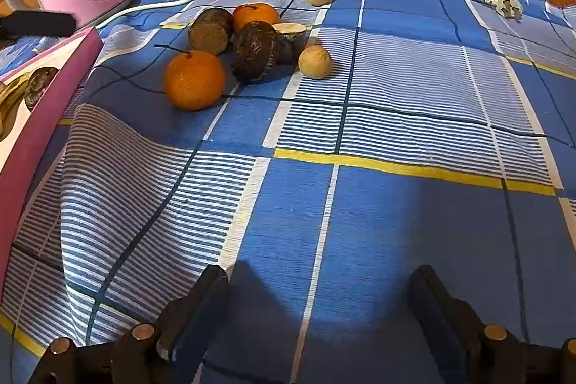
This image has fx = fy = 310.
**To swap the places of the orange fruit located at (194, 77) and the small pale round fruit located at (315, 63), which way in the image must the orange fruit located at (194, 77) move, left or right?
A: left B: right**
B

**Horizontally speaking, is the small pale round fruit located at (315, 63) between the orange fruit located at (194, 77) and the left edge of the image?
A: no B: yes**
A

